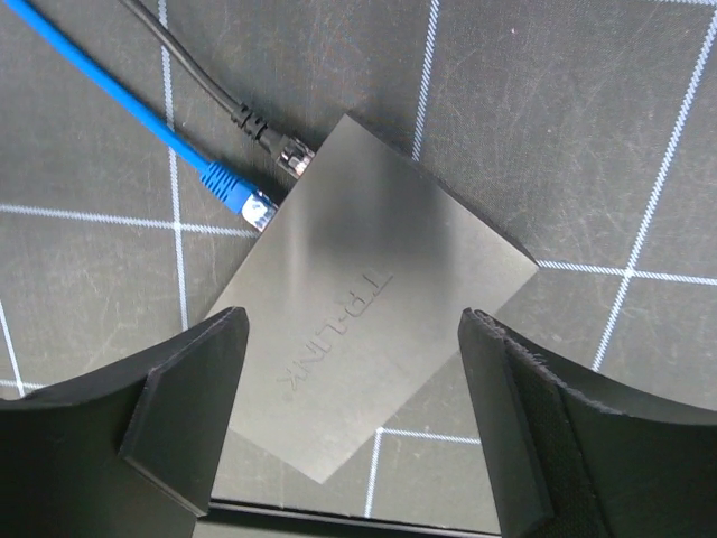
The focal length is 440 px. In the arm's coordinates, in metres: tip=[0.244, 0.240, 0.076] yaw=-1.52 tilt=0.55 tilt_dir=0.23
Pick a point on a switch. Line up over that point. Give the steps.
Switch: at (353, 336)
Spot straight below the gripper: (363, 281)
Gap right in the picture ≈ -0.004 m
Gap up in the picture ≈ -0.027 m
Picture right, in the arm's axes = (cos(yaw), sin(yaw)) = (cos(-1.52), sin(-1.52)) = (0.051, -0.999)
Picture up, in the arm's axes = (-sin(yaw), cos(yaw)) = (0.999, 0.051)
Move = gap right · picture right + gap up · picture up = -0.004 · (0.051, -0.999) + (-0.027) · (0.999, 0.051) = (-0.027, 0.003) m
Target = tip + move = (0.244, 0.240) + (-0.027, 0.003) = (0.217, 0.243) m
Distance to move = √((-0.027)² + 0.003²) = 0.027 m
Lined up before the move (within 0.02 m)? 0.027 ≥ 0.02, so no
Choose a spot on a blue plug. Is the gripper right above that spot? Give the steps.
Blue plug: at (239, 193)
Spot straight below the gripper: (363, 281)
Gap right in the picture ≈ -0.053 m
Gap up in the picture ≈ 0.035 m
Picture right, in the arm's axes = (cos(yaw), sin(yaw)) = (cos(-1.52), sin(-1.52)) = (0.051, -0.999)
Picture up, in the arm's axes = (-sin(yaw), cos(yaw)) = (0.999, 0.051)
Move = gap right · picture right + gap up · picture up = -0.053 · (0.051, -0.999) + 0.035 · (0.999, 0.051) = (0.032, 0.055) m
Target = tip + move = (0.244, 0.240) + (0.032, 0.055) = (0.276, 0.295) m
Distance to move = √(0.032² + 0.055²) = 0.064 m
Lined up (within 0.02 m)? 0.064 ≥ 0.02, so no
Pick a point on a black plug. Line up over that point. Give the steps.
Black plug: at (286, 152)
Spot straight below the gripper: (363, 281)
Gap right in the picture ≈ -0.032 m
Gap up in the picture ≈ 0.052 m
Picture right, in the arm's axes = (cos(yaw), sin(yaw)) = (cos(-1.52), sin(-1.52)) = (0.051, -0.999)
Picture up, in the arm's axes = (-sin(yaw), cos(yaw)) = (0.999, 0.051)
Move = gap right · picture right + gap up · picture up = -0.032 · (0.051, -0.999) + 0.052 · (0.999, 0.051) = (0.050, 0.035) m
Target = tip + move = (0.244, 0.240) + (0.050, 0.035) = (0.294, 0.275) m
Distance to move = √(0.050² + 0.035²) = 0.061 m
Lined up before the move (within 0.02 m)? 0.061 ≥ 0.02, so no
